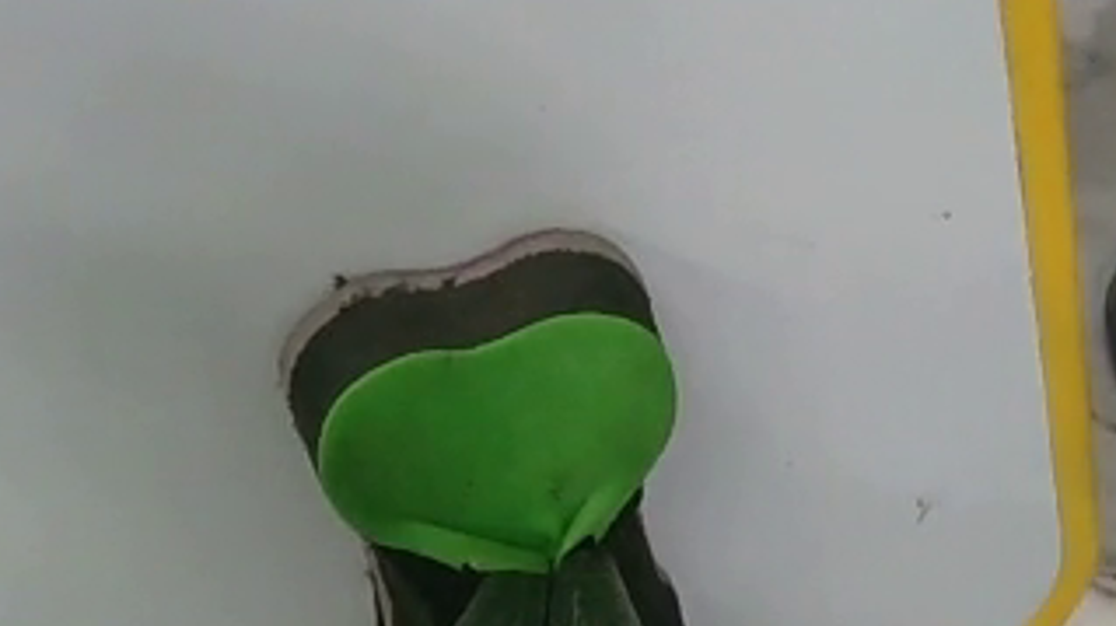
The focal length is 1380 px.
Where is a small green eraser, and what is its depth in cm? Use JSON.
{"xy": [498, 431], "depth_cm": 13.1}
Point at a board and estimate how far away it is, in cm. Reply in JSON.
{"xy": [883, 257], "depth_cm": 14.8}
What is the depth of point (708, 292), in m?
0.144
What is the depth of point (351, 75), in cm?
12.1
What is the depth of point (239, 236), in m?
0.130
